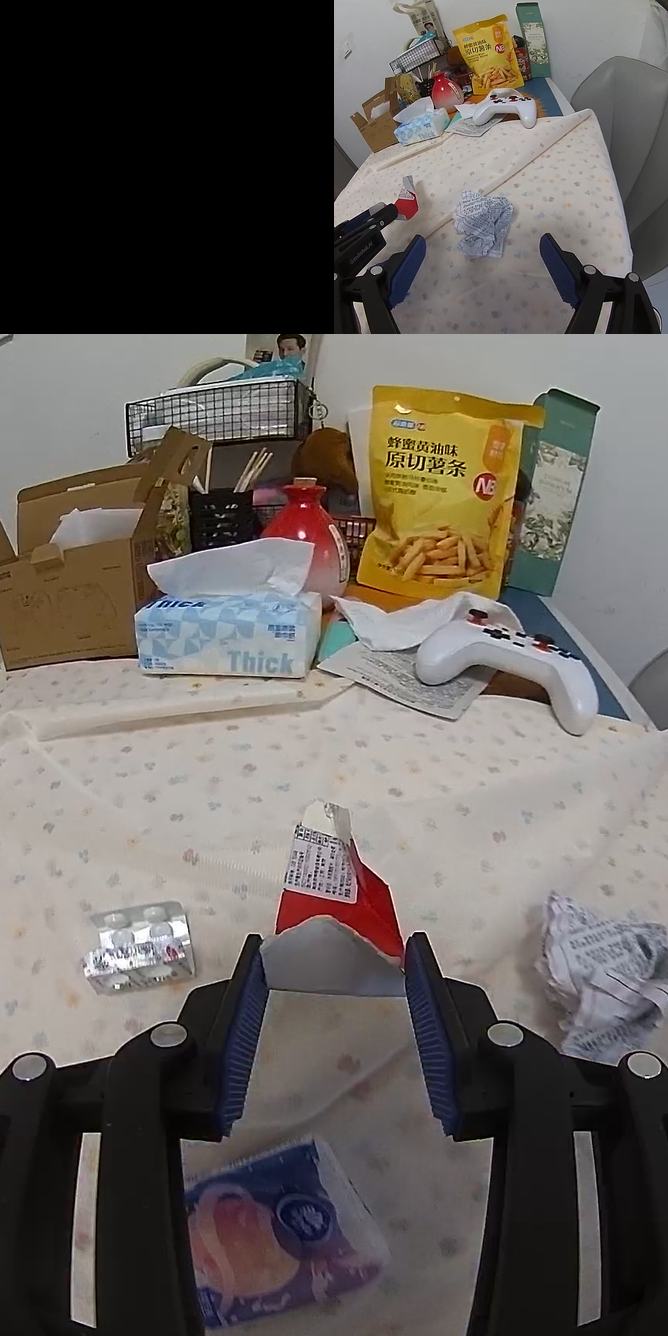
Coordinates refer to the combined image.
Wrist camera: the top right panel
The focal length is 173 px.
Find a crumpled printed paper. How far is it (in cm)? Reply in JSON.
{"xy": [483, 225], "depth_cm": 16.7}
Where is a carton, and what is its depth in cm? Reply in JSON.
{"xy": [407, 205], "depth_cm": 22.3}
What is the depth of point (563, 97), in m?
0.411
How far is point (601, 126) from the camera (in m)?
0.348
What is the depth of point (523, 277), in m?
0.164
